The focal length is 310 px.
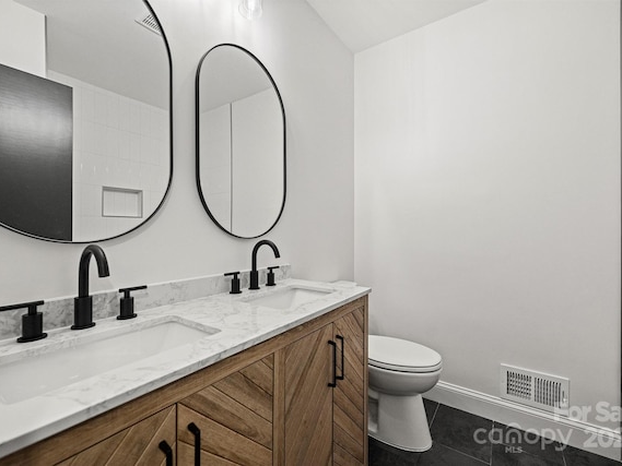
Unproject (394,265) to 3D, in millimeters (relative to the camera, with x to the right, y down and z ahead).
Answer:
(615, 242, 2277)

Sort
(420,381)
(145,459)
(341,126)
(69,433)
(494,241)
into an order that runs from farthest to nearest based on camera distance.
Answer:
(341,126), (494,241), (420,381), (145,459), (69,433)

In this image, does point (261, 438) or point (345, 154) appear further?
point (345, 154)

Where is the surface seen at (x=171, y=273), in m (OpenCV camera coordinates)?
(-0.55, 0.16, 1.23)

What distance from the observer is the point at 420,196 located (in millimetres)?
2161

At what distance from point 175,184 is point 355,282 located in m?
1.61

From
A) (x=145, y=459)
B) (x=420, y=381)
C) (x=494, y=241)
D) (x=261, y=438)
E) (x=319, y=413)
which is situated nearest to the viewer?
(x=145, y=459)

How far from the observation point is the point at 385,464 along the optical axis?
1530mm

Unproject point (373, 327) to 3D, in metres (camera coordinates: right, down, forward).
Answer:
(0.48, 0.73, 2.38)

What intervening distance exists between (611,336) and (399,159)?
5.11ft

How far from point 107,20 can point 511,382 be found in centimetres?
259

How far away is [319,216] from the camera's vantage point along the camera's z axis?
6.82 ft

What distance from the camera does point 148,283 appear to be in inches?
45.5

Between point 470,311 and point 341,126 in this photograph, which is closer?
point 470,311

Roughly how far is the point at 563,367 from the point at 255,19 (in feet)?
8.04

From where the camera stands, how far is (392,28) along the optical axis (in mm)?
2180

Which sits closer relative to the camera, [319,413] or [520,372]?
[319,413]

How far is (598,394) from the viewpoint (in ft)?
5.23

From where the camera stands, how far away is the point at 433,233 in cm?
211

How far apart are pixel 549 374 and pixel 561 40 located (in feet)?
6.08

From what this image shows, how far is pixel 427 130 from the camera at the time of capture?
2.12 m

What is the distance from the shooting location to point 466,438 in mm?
1698

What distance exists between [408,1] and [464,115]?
2.58 ft
